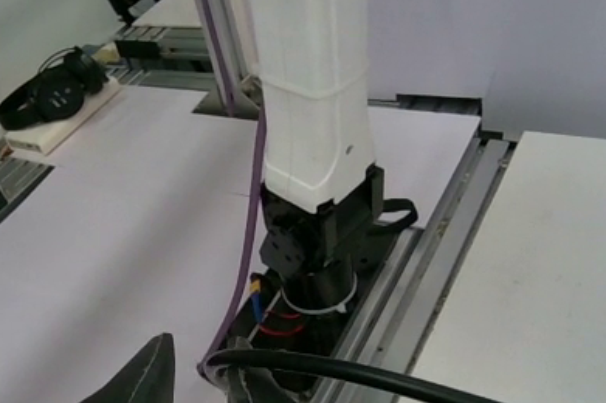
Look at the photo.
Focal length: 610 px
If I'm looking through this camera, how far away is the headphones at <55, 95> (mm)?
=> It's about 823 millimeters away.
